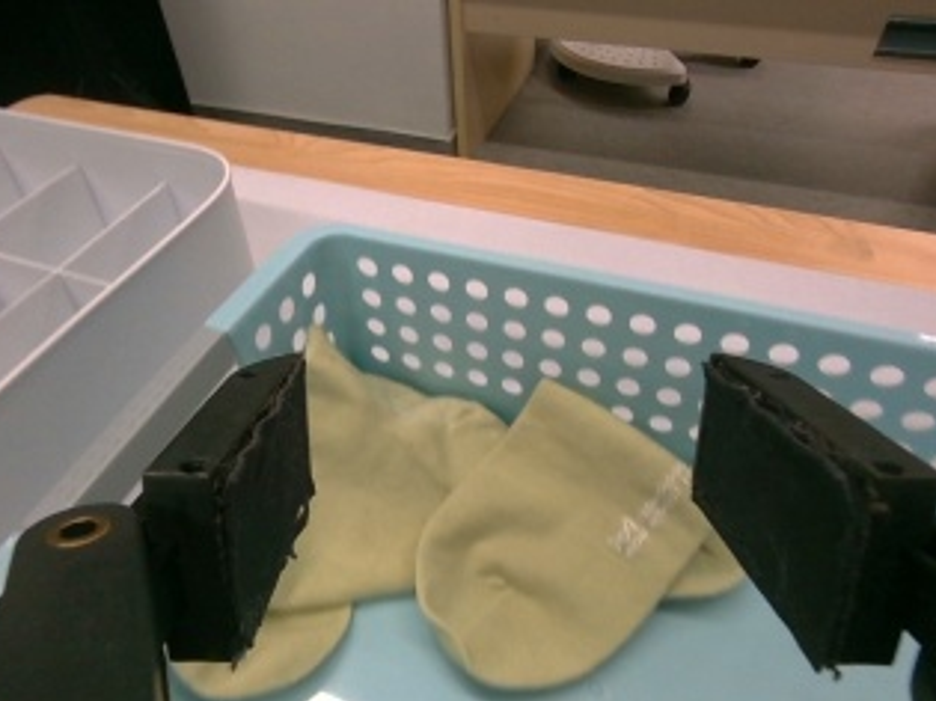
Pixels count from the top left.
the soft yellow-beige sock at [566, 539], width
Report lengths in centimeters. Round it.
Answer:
10 cm
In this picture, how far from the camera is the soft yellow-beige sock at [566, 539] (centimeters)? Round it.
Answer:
23 cm
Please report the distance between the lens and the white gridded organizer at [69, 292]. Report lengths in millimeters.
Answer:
288 mm
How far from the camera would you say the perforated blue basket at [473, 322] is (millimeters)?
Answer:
248 mm
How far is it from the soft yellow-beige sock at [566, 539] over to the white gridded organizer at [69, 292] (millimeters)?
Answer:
238 mm
